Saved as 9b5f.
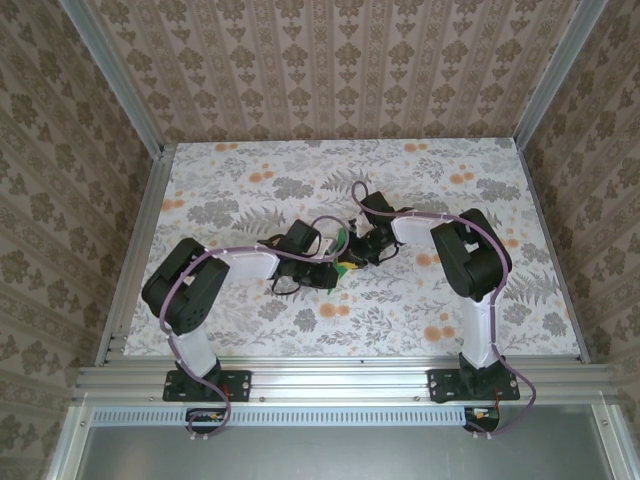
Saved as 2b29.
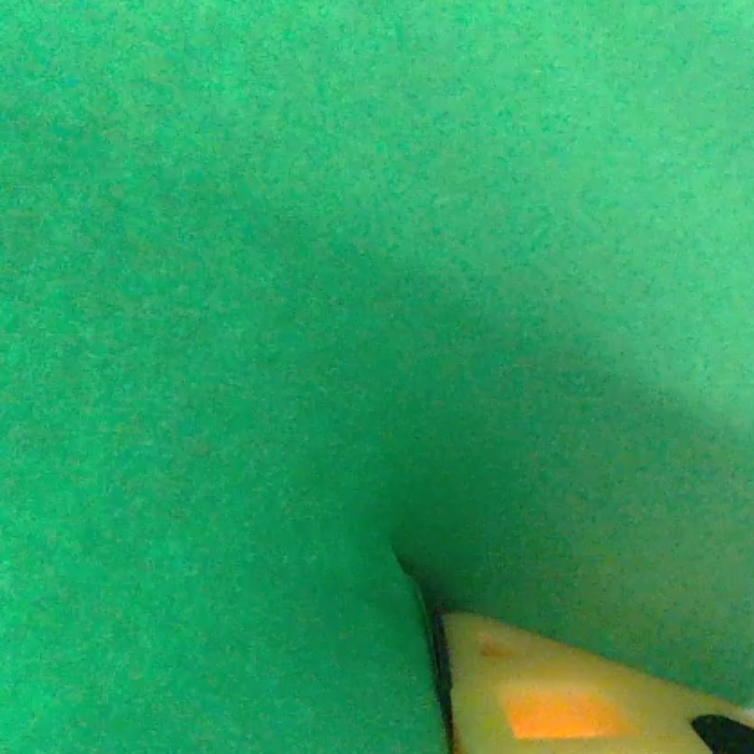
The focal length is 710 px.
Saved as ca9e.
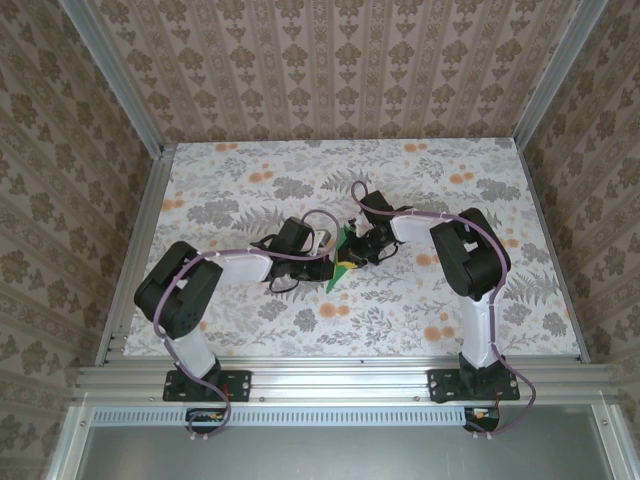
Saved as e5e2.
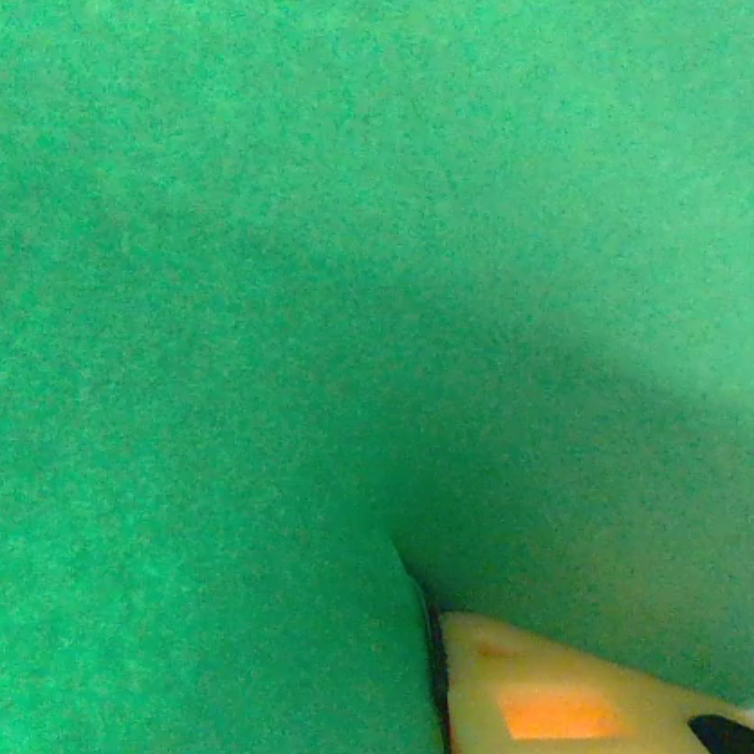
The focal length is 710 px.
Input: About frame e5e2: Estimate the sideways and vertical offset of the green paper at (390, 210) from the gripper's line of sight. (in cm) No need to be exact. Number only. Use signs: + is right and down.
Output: (+0, -6)
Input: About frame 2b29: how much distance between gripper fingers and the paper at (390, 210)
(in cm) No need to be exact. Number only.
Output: 6
